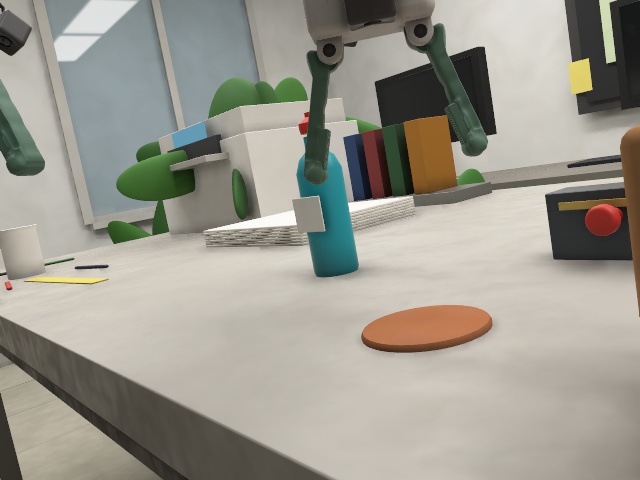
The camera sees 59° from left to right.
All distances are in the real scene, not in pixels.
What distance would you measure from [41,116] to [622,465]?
15.815 feet

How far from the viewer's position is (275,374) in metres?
0.398

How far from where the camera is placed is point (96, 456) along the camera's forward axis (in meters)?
2.335

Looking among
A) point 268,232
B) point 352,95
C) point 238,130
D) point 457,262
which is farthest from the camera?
point 352,95

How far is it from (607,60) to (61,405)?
399.8 cm

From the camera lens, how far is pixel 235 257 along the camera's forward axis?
3.604ft

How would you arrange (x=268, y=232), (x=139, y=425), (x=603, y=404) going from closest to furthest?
(x=603, y=404) → (x=139, y=425) → (x=268, y=232)

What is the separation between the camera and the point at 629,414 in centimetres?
25.9

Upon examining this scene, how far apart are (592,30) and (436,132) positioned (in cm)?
306.0

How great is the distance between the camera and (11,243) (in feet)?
4.783

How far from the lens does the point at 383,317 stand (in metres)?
0.473

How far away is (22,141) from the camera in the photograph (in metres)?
0.399

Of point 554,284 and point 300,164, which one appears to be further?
point 300,164

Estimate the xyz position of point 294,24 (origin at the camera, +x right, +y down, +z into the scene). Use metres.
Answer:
(-0.264, -2.230, 5.864)

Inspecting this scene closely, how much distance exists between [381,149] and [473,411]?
4.367 feet

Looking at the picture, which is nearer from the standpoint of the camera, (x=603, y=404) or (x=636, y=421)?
(x=636, y=421)

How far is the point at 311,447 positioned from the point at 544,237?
542 millimetres

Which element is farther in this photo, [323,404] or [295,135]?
[295,135]

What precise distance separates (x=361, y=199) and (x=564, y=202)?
1.096m

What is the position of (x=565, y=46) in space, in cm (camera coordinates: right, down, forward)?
(179.0, -141.1, 413.2)

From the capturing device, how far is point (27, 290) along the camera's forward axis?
3.868 feet

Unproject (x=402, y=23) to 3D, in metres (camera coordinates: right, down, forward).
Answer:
(0.057, -0.150, 0.392)

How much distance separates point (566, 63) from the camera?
13.625 ft
